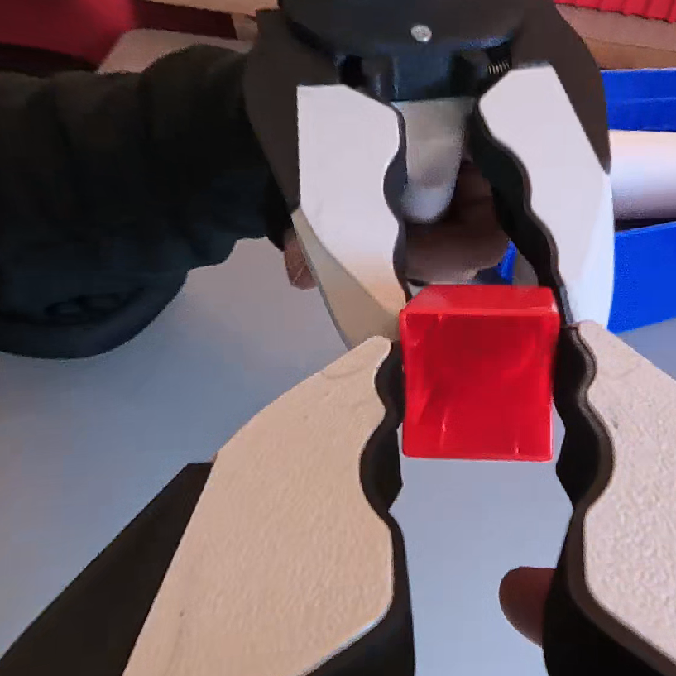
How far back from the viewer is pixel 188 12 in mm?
807

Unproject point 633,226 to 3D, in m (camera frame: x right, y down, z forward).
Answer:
(0.262, -0.099, 0.555)

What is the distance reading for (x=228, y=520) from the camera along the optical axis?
8.7cm

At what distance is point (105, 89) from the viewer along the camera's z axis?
329 mm

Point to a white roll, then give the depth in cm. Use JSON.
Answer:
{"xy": [672, 176], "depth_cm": 50.9}

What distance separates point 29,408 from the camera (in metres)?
0.392

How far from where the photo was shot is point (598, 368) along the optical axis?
0.346 feet

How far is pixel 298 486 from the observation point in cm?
9.1

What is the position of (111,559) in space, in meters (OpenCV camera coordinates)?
(-0.025, 0.027, 0.085)

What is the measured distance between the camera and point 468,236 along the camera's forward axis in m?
0.231

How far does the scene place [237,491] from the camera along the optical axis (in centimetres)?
9.2

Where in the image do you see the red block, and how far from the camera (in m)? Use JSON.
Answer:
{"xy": [477, 382], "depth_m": 0.132}
